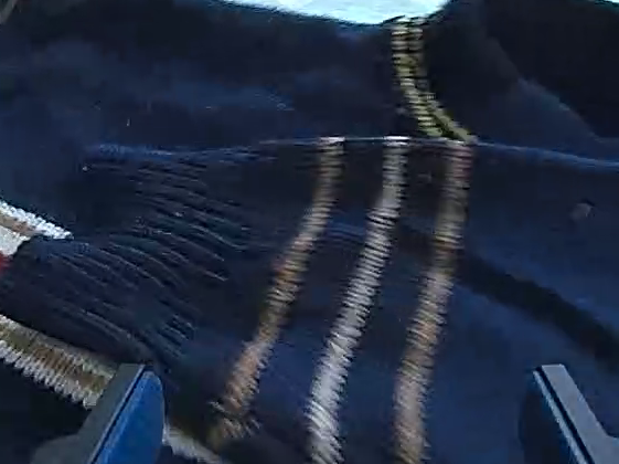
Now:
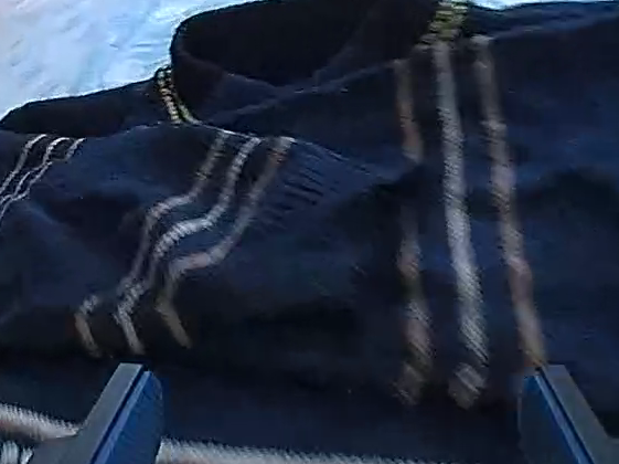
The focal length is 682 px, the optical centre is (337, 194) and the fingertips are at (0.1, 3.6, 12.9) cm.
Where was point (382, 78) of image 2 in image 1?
out of view
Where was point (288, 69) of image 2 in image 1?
[613, 116]
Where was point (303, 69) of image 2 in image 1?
out of view
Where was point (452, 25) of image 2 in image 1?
out of view
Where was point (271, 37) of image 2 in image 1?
[592, 57]
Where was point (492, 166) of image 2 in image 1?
out of view
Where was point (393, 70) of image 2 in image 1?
out of view
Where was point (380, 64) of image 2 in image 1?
out of view
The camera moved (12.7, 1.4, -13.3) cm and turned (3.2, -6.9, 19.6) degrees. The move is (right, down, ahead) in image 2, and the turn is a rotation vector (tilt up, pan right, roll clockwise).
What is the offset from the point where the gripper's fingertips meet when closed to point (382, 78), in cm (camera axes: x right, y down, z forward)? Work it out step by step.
In image 1: out of view, so can't triangulate
Estimated depth ~ 28.4 cm
Right of the camera = (x - centre x) * depth / focal length = (382 - 337) * 28.4 / 682 = 1.9 cm
Down from the camera = (y - centre y) * depth / focal length = (78 - 194) * 28.4 / 682 = -4.8 cm
Offset = (right, down, depth) - fingertips = (1.9, -4.8, 28.4) - (0.1, 3.6, 12.9) = (1.8, -8.4, 15.5) cm
Between the fingers? no
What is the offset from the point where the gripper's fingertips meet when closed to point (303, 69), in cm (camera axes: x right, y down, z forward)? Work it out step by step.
In image 1: out of view, so can't triangulate
Estimated depth ~ 32.4 cm
Right of the camera = (x - centre x) * depth / focal length = (303 - 337) * 32.4 / 682 = -1.6 cm
Down from the camera = (y - centre y) * depth / focal length = (69 - 194) * 32.4 / 682 = -5.9 cm
Offset = (right, down, depth) - fingertips = (-1.6, -5.9, 32.4) - (0.1, 3.6, 12.9) = (-1.7, -9.5, 19.5) cm
Between the fingers? no
